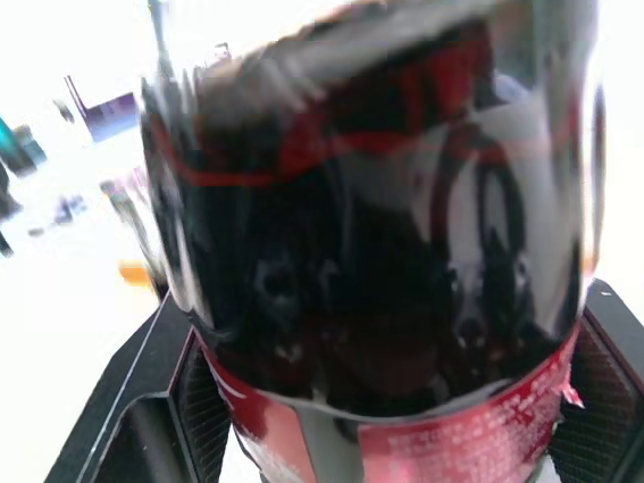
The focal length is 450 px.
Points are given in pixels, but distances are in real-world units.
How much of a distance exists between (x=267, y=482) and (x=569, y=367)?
0.048 metres

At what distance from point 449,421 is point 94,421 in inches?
1.75

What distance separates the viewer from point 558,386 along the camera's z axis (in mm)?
63

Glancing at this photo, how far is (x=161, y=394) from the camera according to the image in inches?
2.27

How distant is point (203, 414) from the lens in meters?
0.065

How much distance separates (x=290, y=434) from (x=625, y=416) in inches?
1.77

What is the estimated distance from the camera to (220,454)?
7.1cm

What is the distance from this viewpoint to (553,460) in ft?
0.241

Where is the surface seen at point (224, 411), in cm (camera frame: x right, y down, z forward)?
(-1.6, 2.7, 7.1)

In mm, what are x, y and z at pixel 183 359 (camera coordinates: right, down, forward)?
(-20, 17, 63)

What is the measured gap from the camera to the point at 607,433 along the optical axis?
0.063 meters

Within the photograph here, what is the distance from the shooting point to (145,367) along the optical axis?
0.199 ft

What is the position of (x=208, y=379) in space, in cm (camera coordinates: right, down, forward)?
(-1.7, 2.1, 6.7)

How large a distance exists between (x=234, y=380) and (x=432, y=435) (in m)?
0.026

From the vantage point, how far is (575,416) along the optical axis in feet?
0.222

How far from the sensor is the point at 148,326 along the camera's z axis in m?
0.067
